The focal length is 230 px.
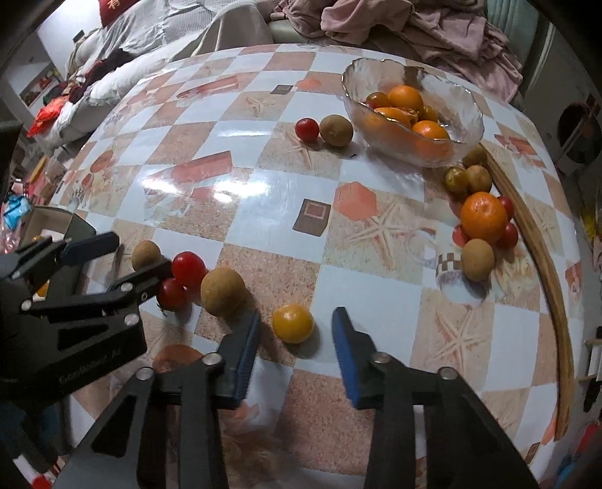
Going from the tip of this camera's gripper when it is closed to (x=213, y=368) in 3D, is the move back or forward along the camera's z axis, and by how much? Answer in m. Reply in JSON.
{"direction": "back", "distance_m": 0.059}

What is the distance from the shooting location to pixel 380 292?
130 millimetres

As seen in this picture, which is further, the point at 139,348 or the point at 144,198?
the point at 144,198

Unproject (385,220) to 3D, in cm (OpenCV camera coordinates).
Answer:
(6.0, -2.4, 14.5)

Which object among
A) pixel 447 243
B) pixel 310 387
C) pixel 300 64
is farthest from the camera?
pixel 300 64

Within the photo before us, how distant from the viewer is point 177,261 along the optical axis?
12.6 centimetres

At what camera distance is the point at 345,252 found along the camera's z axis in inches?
5.52

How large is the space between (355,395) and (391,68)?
0.27 metres

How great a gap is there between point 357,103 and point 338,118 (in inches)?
1.13

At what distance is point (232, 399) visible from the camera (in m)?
0.06

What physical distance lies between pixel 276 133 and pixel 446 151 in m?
0.14

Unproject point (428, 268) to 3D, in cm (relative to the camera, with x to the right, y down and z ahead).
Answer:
(8.5, 0.8, 13.1)

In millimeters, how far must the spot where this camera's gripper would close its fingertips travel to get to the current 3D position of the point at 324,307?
17

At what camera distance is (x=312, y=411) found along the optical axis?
0.11 metres

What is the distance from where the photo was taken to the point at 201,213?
160 millimetres

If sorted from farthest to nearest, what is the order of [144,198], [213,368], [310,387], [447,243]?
[144,198] → [447,243] → [310,387] → [213,368]

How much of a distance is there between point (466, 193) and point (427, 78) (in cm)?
13.6

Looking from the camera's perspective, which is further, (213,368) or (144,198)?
(144,198)

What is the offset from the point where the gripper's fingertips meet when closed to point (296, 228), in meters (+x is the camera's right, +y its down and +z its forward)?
(-0.001, -0.055, 0.020)

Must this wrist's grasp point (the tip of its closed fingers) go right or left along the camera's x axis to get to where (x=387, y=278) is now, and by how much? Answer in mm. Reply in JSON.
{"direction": "right", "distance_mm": 54}

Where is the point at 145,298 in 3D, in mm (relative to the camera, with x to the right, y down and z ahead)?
(-85, 23, 110)

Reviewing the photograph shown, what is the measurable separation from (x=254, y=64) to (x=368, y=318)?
354 millimetres

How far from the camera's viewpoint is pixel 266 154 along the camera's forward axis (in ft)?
0.57

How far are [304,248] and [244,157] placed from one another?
0.316 feet

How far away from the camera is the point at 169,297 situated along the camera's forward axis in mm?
127

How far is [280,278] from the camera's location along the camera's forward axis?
138 mm
